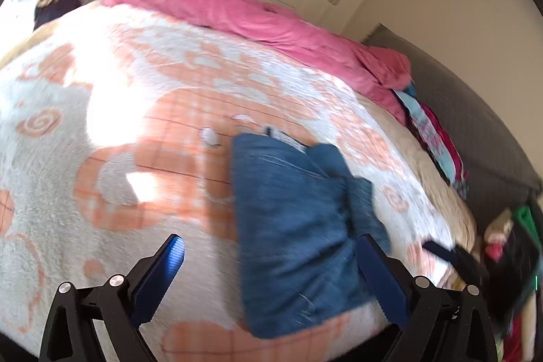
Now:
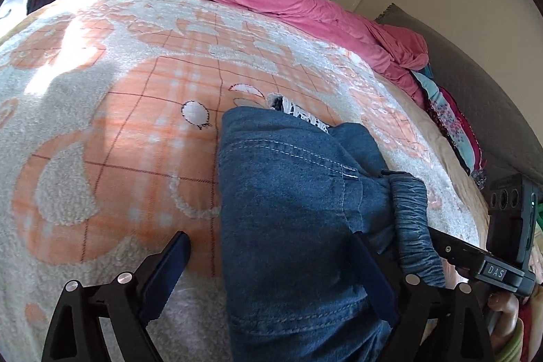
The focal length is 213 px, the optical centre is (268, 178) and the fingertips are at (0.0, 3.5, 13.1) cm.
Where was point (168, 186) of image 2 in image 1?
[197, 183]
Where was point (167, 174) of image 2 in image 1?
[196, 176]
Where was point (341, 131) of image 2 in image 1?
[315, 150]
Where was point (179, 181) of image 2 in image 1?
[204, 180]
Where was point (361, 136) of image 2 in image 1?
[332, 153]
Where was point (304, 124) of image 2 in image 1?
[287, 146]
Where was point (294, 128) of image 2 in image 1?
[281, 148]
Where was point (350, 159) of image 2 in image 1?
[316, 170]
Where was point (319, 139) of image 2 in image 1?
[297, 156]
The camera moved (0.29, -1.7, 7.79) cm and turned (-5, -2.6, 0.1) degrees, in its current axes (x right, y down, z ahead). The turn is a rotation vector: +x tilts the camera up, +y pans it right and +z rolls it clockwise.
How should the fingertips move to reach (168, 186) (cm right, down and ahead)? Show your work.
Match in image 1: (197, 183)
Lens distortion: too large to triangulate
Depth by eye ≈ 12.1 cm
Right of the camera ≈ -6.2 cm
Down from the camera ≈ 0.5 cm
From the fingertips = (right, down, depth) − fingertips = (-6.2, 0.5, 12.1) − (0.0, 3.5, 13.1) = (-6.2, -3.0, -1.0) cm
If I closed now, would that point be between the fingertips? no
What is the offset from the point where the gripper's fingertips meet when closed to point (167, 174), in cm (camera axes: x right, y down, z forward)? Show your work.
Match in image 1: (196, 176)
Lens distortion: too large to triangulate
Depth by eye ≈ 12.5 cm
Right of the camera ≈ -6.4 cm
Down from the camera ≈ -0.3 cm
From the fingertips = (right, down, depth) − fingertips = (-6.4, -0.3, 12.5) − (0.0, 3.5, 13.1) = (-6.4, -3.8, -0.6) cm
If I closed now, would that point be between the fingertips? no
